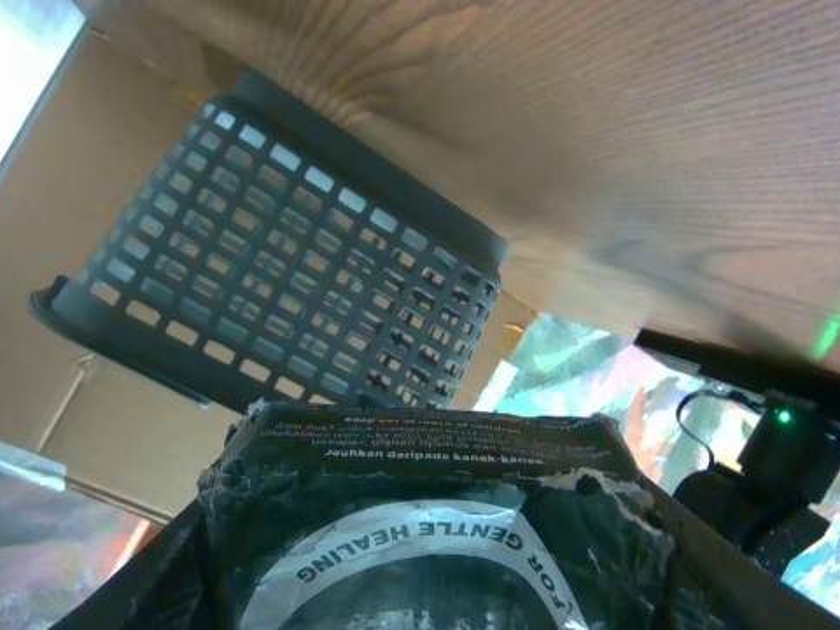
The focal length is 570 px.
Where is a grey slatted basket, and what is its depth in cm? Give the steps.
Position in the image: (266, 287)
Edge pixels: (130, 204), (454, 393)
Apparent size = √((454 − 130)² + (393 − 204)²) = 375 px
True size ≈ 34.9 cm
Distance = focal length × true size / apparent size = 570 × 34.9 / 375 = 53.0 cm
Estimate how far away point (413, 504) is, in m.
0.074
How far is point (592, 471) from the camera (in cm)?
8.1
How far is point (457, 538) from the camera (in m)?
0.074
